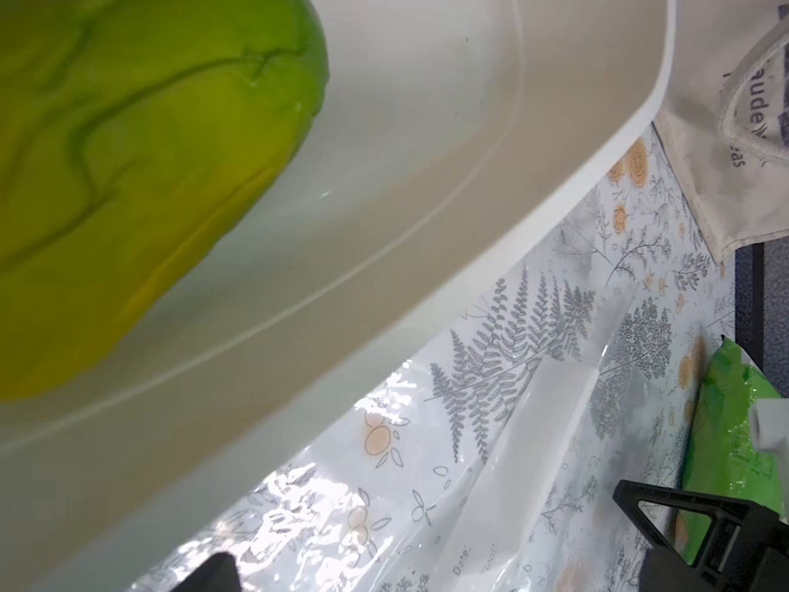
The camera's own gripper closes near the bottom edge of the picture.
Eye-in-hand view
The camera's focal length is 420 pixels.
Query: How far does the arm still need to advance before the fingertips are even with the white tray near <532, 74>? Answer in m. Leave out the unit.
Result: 0.17
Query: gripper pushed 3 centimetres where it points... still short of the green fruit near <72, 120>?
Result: nope
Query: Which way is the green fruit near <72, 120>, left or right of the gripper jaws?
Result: left
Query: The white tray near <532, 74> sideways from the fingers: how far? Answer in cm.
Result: 5 to the right
